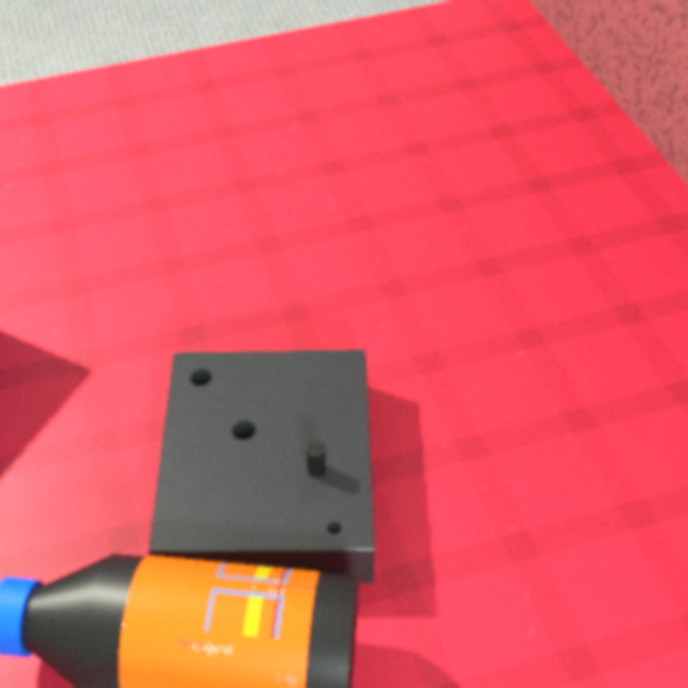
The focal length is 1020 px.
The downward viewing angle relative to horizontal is 48°.
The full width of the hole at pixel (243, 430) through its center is 1 centimetre.
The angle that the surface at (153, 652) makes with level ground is 40°.
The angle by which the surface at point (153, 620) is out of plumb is 73°.
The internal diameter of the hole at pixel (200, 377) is 1 centimetre.
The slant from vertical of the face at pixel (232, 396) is 90°.
